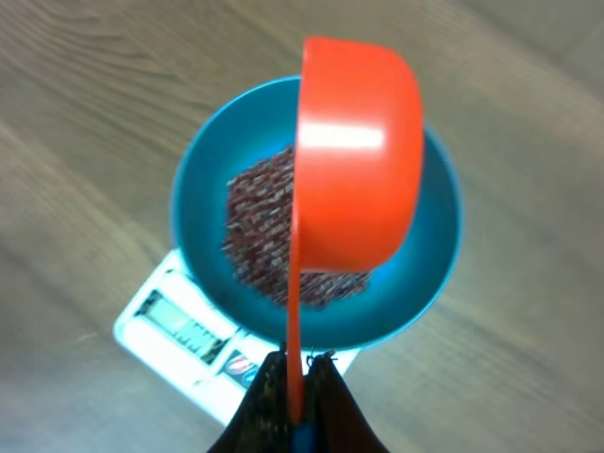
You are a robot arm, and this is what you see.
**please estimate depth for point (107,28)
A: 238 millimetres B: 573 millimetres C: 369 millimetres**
C

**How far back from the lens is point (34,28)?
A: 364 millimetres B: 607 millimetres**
A

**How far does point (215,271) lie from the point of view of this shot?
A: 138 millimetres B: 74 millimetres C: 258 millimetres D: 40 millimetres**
C

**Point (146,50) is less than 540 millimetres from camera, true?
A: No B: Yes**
B

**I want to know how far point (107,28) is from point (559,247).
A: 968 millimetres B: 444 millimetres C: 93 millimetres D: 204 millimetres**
B

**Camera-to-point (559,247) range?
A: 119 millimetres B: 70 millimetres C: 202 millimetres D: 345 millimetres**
D

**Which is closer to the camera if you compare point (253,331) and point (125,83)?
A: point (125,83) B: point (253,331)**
B

